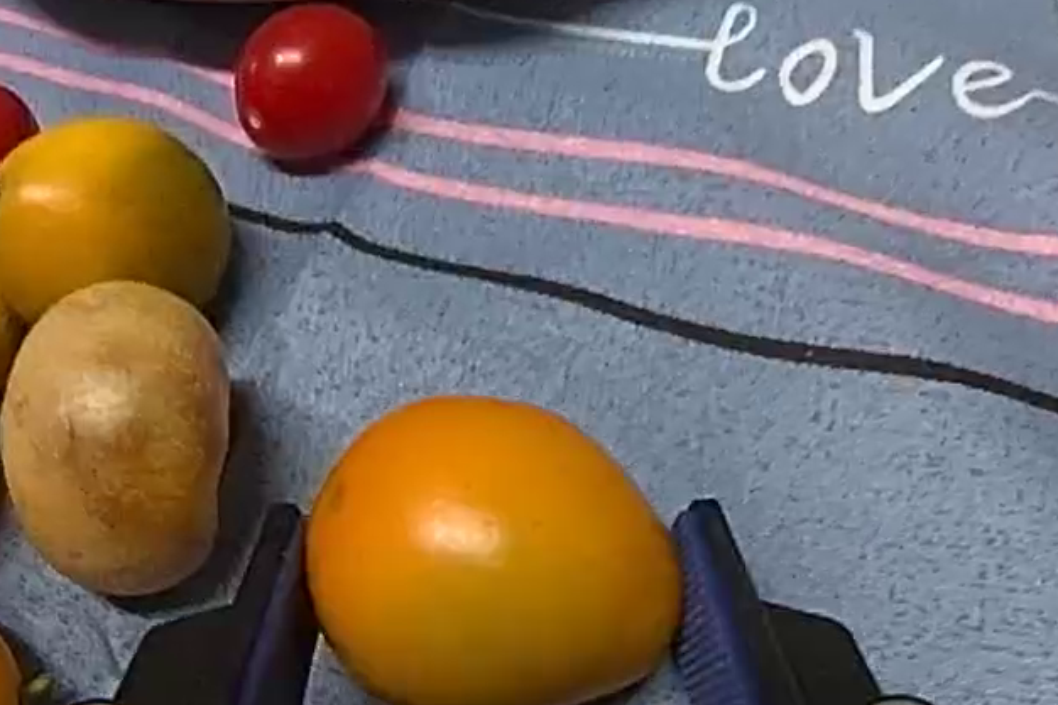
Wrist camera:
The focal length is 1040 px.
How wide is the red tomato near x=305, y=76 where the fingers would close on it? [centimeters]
Something like 2.8 centimeters.
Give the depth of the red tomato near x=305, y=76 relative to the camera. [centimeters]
18.3 centimeters.
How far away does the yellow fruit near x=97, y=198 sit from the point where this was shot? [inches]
Estimated at 5.7 inches.
